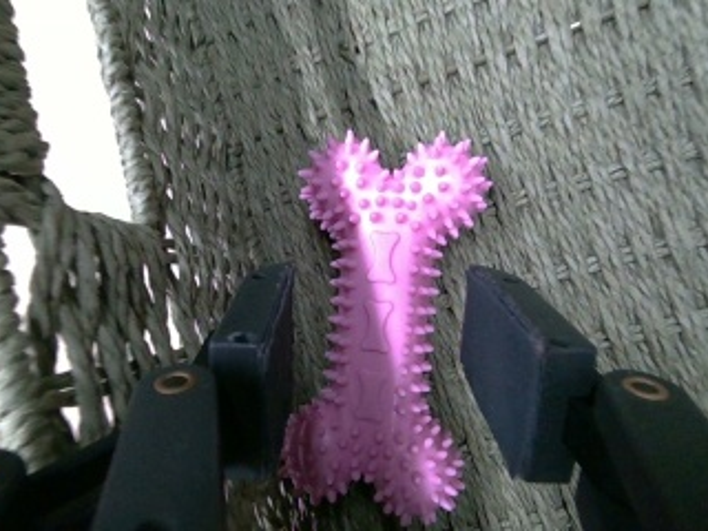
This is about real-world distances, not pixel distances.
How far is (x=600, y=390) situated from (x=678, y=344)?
0.111 metres

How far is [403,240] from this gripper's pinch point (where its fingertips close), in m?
0.027

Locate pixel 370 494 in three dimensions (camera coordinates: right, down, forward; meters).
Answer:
(0.006, 0.080, 0.169)

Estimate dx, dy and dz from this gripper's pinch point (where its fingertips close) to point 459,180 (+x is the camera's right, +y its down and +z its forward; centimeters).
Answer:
(2.5, -2.9, 1.8)

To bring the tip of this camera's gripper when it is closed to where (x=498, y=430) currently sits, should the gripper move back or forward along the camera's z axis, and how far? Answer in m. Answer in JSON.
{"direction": "back", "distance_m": 0.027}

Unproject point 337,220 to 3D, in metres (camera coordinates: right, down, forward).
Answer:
(-0.005, -0.013, 0.143)

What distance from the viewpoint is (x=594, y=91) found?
0.160m

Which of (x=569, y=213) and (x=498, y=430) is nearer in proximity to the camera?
(x=498, y=430)

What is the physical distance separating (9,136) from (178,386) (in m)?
0.049

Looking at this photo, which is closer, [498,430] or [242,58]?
[498,430]

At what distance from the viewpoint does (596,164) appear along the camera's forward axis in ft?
0.525

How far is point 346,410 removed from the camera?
0.135m

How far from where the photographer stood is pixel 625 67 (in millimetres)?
159

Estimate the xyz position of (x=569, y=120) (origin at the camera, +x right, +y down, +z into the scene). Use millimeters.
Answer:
(71, -48, 162)

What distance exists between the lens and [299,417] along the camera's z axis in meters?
0.142

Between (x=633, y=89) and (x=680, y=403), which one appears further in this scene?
(x=633, y=89)

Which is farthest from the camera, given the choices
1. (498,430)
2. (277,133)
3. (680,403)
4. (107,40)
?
(277,133)

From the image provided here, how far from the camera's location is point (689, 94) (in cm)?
15.7

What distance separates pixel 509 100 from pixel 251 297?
124 millimetres

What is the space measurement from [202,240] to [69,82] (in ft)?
0.411

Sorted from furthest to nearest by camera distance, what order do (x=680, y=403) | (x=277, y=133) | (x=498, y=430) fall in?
(x=277, y=133) > (x=498, y=430) > (x=680, y=403)

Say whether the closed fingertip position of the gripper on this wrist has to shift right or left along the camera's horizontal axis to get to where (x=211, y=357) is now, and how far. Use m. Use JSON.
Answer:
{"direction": "left", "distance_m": 0.025}

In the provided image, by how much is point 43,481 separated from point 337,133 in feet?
0.477

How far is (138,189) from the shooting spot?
0.113m

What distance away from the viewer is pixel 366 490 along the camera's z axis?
169 millimetres

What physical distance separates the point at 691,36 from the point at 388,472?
162mm

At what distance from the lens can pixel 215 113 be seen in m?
0.176
